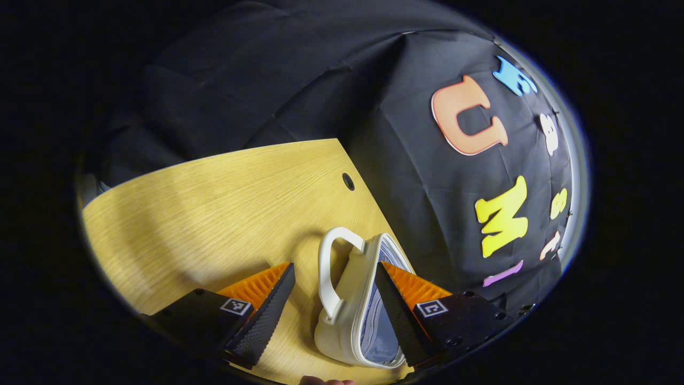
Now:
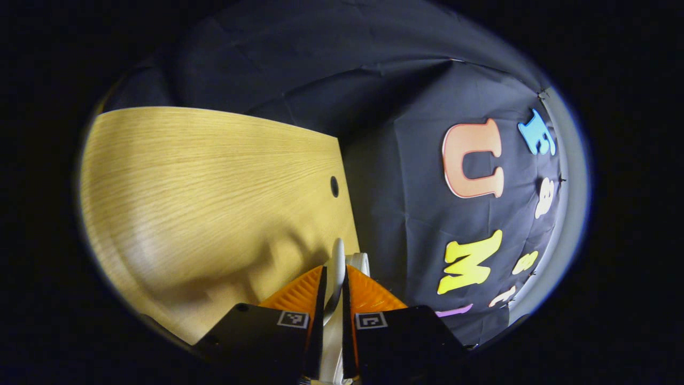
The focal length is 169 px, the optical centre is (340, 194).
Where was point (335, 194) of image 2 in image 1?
[351, 188]
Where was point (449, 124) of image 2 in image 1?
[430, 93]
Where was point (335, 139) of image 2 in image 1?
[335, 139]
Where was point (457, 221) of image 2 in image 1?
[476, 178]
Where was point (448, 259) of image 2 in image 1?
[481, 218]
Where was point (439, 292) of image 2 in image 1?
[485, 255]
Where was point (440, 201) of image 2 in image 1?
[452, 164]
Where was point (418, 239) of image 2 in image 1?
[445, 207]
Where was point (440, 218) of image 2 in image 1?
[458, 181]
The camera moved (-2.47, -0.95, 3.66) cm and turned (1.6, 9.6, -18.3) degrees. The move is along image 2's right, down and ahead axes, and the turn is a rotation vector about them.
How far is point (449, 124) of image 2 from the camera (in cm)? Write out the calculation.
Match in image 1: (430, 93)
Lens distortion: too large to triangulate
Estimated depth: about 38.1 cm
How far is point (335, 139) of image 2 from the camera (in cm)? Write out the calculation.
Match in image 1: (335, 139)
Lens distortion: too large to triangulate
Estimated depth: about 46.1 cm
